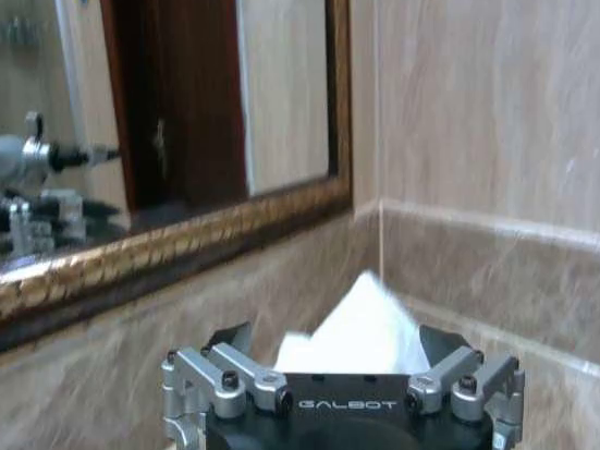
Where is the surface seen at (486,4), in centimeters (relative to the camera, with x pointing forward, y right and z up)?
(43.1, 23.9, 21.1)

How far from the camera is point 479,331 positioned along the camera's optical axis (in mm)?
475

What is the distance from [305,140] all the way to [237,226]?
1.152ft

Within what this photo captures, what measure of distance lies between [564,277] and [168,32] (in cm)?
115.5

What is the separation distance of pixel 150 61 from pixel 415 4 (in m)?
1.008

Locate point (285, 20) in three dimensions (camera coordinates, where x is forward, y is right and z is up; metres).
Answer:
(0.665, -0.024, 0.292)

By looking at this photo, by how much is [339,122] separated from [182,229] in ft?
0.768

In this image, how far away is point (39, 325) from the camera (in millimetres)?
249

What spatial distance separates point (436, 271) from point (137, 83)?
1.128 meters

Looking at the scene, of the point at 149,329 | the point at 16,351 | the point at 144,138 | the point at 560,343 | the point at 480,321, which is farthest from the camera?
the point at 144,138

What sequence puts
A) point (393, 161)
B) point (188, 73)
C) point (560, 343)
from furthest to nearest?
1. point (188, 73)
2. point (393, 161)
3. point (560, 343)

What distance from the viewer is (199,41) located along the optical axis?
1016 mm

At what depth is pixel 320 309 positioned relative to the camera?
18.67 inches

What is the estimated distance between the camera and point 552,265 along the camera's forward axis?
0.409 m

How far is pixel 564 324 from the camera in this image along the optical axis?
1.341 feet

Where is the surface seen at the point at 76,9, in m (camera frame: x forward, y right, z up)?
(1.370, -0.844, 0.615)

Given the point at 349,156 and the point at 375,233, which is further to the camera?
the point at 375,233

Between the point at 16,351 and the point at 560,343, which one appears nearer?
the point at 16,351

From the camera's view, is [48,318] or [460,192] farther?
[460,192]

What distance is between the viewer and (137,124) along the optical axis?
4.118ft

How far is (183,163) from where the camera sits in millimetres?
1186

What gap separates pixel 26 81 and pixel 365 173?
125.7 cm

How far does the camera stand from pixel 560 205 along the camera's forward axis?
0.405m
